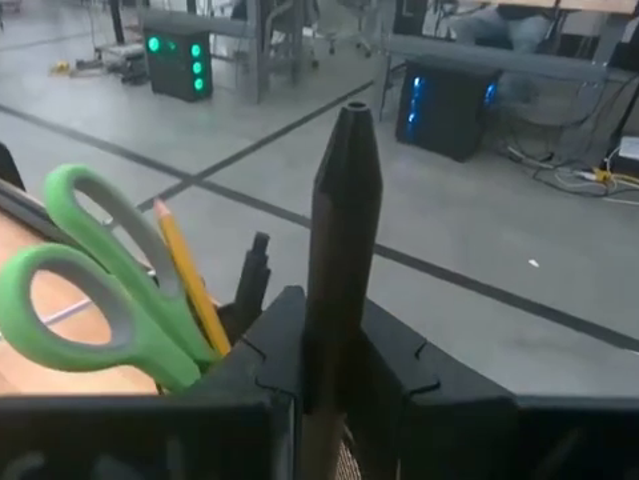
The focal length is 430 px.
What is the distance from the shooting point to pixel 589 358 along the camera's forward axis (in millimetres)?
1416

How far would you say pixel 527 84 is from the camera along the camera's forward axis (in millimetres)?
2570

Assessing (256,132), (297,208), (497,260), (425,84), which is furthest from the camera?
(256,132)

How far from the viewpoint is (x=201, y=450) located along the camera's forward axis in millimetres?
35

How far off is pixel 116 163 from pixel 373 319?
248.9cm

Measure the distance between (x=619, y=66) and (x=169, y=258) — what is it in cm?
307.8

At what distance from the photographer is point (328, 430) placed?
89mm

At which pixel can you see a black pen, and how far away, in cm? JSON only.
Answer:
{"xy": [341, 254], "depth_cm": 7.3}

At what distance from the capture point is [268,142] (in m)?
2.580

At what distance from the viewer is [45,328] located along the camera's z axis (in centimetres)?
11.7

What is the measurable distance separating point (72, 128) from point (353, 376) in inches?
120.81

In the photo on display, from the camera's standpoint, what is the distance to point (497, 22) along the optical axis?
2.750 m

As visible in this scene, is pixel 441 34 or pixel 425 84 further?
pixel 441 34

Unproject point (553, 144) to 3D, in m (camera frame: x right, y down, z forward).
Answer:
(1.361, -0.559, 2.634)

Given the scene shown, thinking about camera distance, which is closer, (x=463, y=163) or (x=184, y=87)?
(x=463, y=163)

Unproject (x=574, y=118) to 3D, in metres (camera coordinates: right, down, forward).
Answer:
(1.410, -0.679, 2.506)

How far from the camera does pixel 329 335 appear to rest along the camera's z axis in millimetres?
80

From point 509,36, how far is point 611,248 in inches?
58.92
